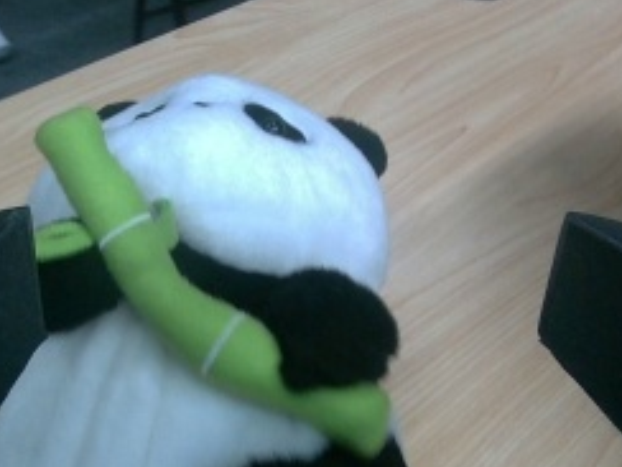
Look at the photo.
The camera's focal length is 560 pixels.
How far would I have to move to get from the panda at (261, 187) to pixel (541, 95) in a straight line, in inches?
10.7 inches.
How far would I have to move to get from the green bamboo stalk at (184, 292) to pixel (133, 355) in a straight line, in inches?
0.8 inches.
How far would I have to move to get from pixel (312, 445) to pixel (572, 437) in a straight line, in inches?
6.1 inches.
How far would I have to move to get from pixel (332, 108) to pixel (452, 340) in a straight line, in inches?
6.4 inches.
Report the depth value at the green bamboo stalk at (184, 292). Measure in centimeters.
13.7 centimeters.
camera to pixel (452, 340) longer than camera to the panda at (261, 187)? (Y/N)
Y.
